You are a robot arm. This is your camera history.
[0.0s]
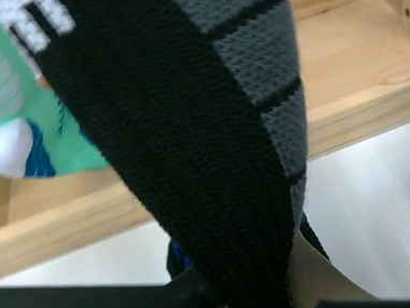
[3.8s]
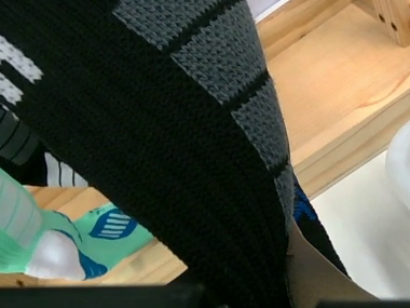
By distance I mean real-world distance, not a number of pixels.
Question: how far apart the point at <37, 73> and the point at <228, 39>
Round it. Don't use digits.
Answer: Three centimetres

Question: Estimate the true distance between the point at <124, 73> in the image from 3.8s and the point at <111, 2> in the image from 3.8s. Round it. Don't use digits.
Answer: One centimetre

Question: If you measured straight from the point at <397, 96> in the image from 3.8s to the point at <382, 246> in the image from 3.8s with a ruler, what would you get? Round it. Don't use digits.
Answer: Thirteen centimetres

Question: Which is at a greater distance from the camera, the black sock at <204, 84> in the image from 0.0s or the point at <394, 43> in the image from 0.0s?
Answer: The point at <394, 43> in the image from 0.0s

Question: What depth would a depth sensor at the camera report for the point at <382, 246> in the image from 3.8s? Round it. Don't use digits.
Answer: Thirty-two centimetres

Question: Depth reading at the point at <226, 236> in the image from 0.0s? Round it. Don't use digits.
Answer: Seven centimetres

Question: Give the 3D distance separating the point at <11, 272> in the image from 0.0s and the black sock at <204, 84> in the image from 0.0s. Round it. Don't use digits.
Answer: Forty-four centimetres

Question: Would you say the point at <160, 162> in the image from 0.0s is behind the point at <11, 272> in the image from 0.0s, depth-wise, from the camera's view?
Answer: No

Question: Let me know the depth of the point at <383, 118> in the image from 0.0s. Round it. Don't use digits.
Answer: Thirty-nine centimetres

